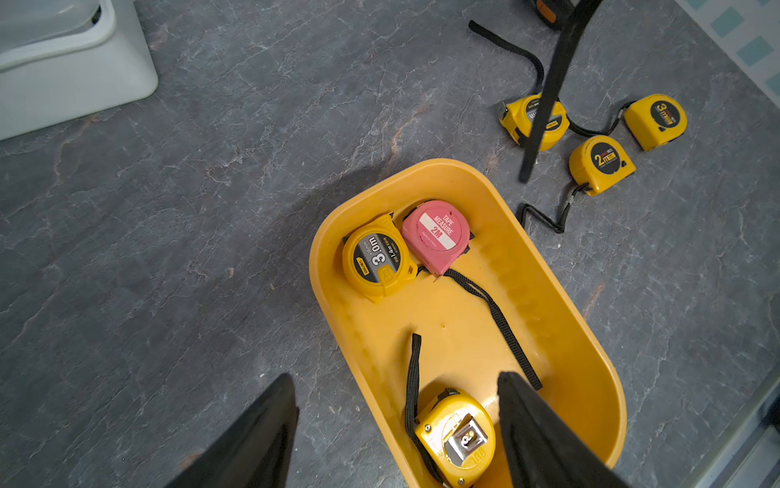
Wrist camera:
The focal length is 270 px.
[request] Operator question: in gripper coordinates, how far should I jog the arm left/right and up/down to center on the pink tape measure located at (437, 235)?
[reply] 40 mm right / 24 mm down
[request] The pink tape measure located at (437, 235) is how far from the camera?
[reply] 249 mm
